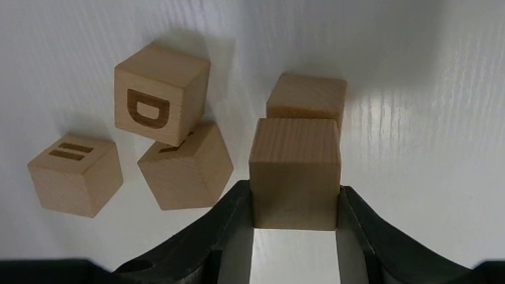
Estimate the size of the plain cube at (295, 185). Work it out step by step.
True size ≈ 3.9 cm
Endpoints: (295, 119), (295, 228)
Size in the image = 228 - 119 = 109 px
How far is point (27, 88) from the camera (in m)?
0.202
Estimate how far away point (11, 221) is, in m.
0.265
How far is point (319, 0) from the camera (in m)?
0.155
